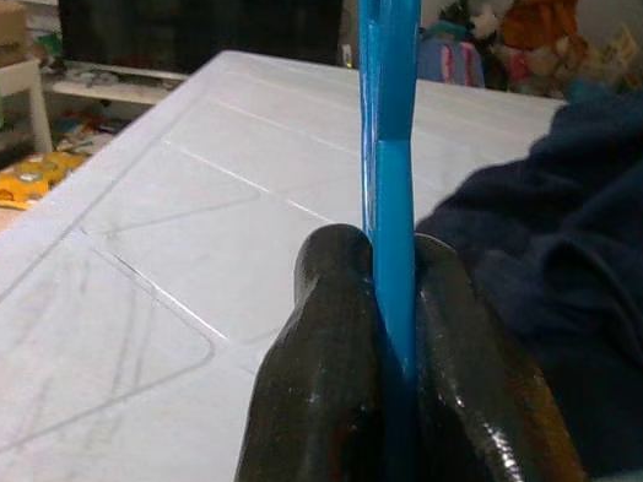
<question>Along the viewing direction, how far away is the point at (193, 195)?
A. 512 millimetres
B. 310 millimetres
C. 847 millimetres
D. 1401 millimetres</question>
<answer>B</answer>
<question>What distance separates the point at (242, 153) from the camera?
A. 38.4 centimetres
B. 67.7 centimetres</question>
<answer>A</answer>
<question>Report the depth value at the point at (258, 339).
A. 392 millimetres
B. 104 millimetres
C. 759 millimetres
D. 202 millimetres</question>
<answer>D</answer>
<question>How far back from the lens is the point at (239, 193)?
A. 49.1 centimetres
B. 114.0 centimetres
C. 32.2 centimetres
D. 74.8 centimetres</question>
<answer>C</answer>
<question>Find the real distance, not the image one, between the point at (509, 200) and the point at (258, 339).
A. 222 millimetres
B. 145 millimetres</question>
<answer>B</answer>
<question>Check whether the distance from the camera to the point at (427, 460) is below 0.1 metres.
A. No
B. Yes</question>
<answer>B</answer>
